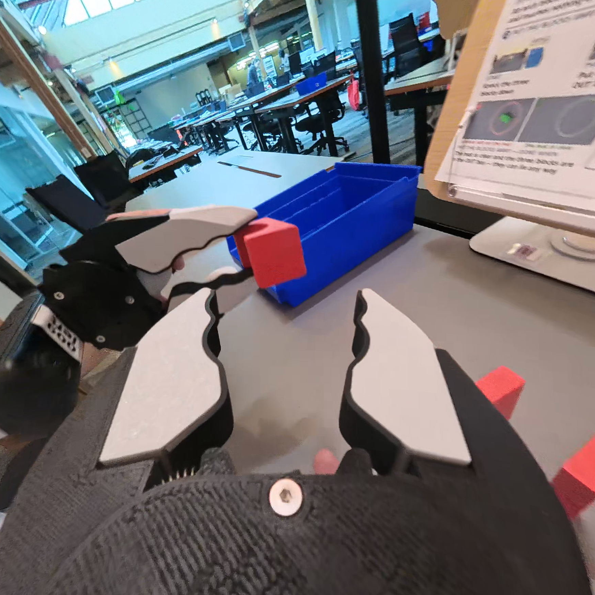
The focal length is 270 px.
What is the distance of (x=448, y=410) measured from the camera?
0.233 feet

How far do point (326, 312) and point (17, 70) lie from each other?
25.739 feet

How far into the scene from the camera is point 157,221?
0.550 ft

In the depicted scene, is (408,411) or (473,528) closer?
(473,528)

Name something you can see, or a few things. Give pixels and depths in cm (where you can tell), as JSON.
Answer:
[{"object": "clear stand", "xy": [539, 209]}, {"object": "grey table", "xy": [437, 314], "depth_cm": 34.4}, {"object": "empty blue bin", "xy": [348, 222], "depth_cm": 40.6}]

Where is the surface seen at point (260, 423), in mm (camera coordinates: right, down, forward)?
(-41, 140, 299)

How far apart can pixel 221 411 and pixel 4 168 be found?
654.6cm

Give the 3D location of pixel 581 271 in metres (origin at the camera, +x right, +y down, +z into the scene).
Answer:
(0.321, -0.028, 0.327)

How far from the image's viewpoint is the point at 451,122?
0.359 m

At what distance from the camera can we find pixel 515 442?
0.211 ft

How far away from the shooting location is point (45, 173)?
472.0 cm

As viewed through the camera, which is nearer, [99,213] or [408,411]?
[408,411]

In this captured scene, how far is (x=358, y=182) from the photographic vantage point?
1.851ft

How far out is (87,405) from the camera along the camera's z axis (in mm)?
68

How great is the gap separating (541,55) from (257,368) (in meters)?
0.437

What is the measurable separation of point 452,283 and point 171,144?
3.911 metres

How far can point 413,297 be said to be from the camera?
37.8cm

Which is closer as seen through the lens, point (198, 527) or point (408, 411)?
point (198, 527)
